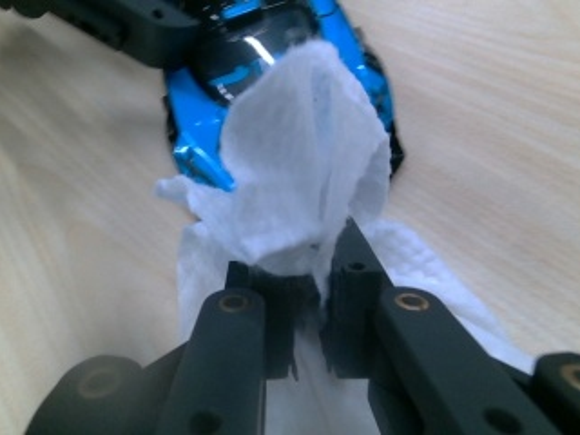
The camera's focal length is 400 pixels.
Q1. what is the distance from camera to the point at (448, 176) minus the distance to the point at (303, 229)
A) 8.4 cm
B) 1.8 cm
C) 3.0 cm
D) 5.1 cm
A1. D

Q2. Find the depth of the point at (89, 247).
A) 3.0 cm
B) 4.9 cm
C) 8.0 cm
D) 13.1 cm
A2. D

Q3. From where this photo was taken, how far away is the point at (345, 396)?
A) 13.9 cm
B) 24.3 cm
C) 7.9 cm
A3. C

Q4. How far does the camera sit from the point at (98, 327)?
A) 11.7 cm
B) 7.3 cm
C) 18.8 cm
A4. A

Q5. How far off is the point at (484, 77) from whoever took this picture?
A) 13.6 cm
B) 19.1 cm
C) 9.7 cm
A5. A

